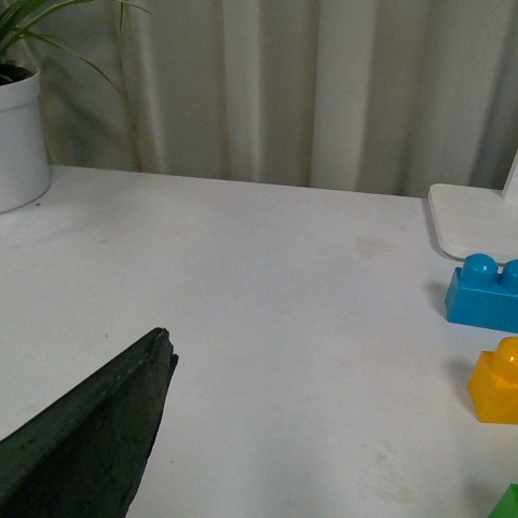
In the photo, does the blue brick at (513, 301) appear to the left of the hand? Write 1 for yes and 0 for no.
0

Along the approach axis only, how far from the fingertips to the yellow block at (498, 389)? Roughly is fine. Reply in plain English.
The fingertips would come level with the yellow block at (498, 389) after a forward move of 12 cm.

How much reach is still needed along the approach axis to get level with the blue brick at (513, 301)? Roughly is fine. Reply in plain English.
Looking down the gripper's axis, the fingertips are behind the blue brick at (513, 301) by 22 cm.

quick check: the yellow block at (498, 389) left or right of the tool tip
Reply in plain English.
The yellow block at (498, 389) lies to the gripper's right.

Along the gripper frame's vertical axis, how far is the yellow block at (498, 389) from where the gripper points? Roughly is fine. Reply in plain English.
The up/down offset of the yellow block at (498, 389) from the tool axis, in the tool frame, is 14 cm down.

